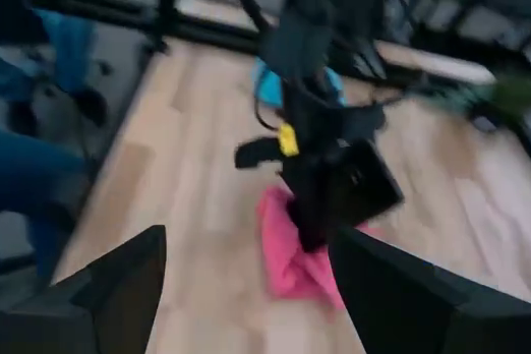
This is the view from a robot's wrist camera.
**Please say if the microfiber cloth at column 299, row 270 is on the left or right of the tool. Return JSON.**
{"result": "right"}

